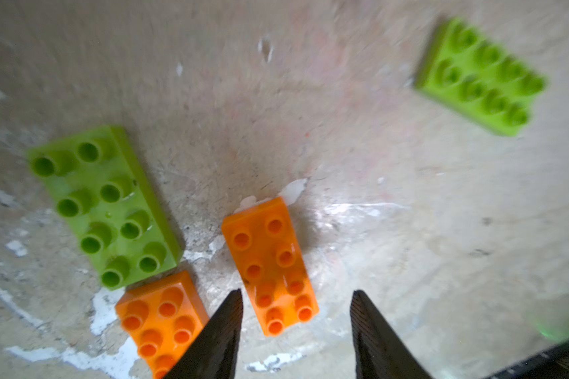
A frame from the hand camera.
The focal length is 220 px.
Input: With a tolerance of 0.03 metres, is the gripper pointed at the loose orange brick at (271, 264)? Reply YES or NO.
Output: YES
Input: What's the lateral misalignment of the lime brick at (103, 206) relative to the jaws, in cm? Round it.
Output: Left 8 centimetres
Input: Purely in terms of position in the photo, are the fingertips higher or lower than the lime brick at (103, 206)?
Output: Lower
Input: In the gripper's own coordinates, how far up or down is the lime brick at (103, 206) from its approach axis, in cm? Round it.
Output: Up 4 centimetres
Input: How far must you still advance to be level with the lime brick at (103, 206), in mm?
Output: About 16 millimetres
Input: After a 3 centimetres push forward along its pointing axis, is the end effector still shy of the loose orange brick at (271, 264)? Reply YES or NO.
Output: NO
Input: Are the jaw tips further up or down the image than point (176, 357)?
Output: Up
